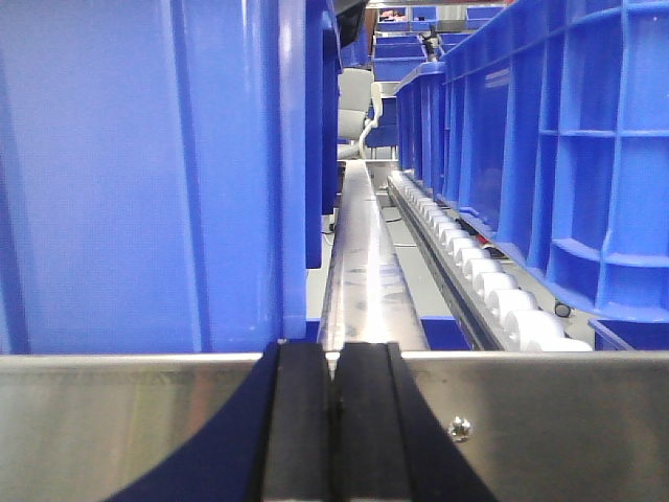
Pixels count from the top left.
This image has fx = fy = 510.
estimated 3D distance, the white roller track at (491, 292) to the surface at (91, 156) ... 0.231 metres
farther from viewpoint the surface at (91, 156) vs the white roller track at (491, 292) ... The white roller track at (491, 292)
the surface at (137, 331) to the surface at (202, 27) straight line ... 0.119 metres
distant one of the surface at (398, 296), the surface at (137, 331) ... The surface at (398, 296)
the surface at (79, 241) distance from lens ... 0.197 metres
